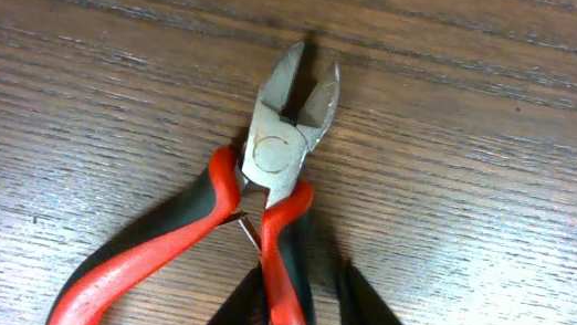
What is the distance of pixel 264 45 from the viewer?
7.7cm

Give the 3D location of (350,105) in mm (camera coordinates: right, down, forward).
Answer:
(14, -13, 81)

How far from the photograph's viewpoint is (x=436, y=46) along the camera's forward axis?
7.5 centimetres

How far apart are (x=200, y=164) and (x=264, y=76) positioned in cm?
2.6

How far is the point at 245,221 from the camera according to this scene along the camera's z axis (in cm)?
9.2

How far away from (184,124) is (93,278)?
4.5cm

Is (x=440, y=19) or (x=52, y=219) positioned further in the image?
(x=52, y=219)

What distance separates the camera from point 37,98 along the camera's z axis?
0.085 metres

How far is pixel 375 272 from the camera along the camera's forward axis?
0.096 m

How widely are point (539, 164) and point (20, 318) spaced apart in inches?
5.81

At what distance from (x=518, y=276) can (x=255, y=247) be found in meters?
0.071

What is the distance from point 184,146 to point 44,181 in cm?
3.7

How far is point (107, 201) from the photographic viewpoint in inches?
3.65

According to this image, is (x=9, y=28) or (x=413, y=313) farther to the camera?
(x=413, y=313)

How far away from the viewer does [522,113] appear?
79 mm

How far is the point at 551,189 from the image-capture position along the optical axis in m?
0.085

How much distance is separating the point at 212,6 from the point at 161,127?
3.0cm

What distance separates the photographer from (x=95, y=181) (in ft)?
0.299

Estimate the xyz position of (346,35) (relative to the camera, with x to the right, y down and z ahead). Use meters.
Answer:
(0.012, -0.027, 0.076)

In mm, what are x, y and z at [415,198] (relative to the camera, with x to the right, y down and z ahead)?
(31, 9, 87)
